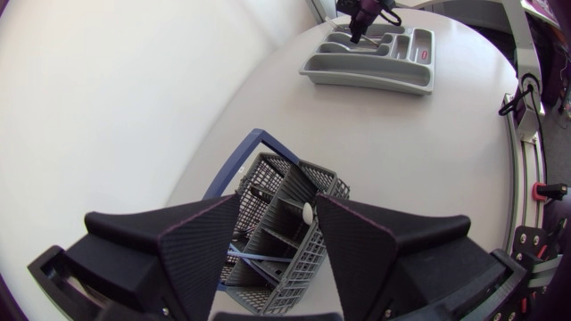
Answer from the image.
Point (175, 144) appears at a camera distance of 64.8 cm.
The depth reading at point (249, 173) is 33.5 cm.
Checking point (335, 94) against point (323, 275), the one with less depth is point (323, 275).
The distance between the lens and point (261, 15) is 82.8 cm.
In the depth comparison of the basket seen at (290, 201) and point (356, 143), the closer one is the basket seen at (290, 201).
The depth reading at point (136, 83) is 50.6 cm.
